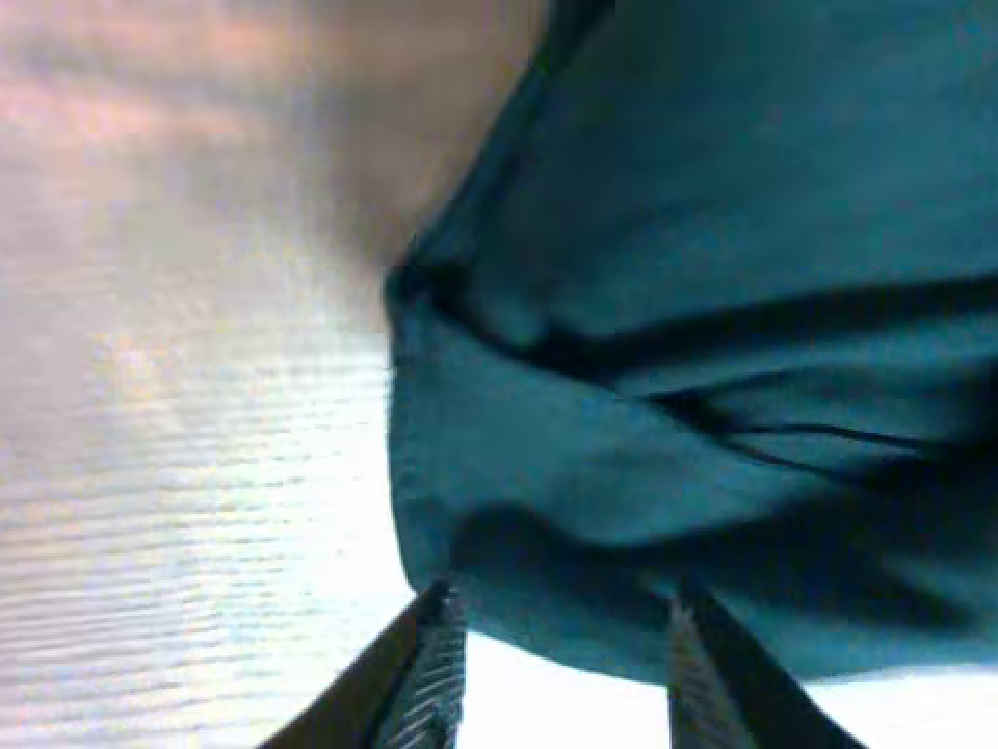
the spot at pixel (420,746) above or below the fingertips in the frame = below
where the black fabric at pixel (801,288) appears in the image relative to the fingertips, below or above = above
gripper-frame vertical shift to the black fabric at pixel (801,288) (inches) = up 0.9
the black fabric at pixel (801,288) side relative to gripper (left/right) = right
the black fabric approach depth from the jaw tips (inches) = 2.9
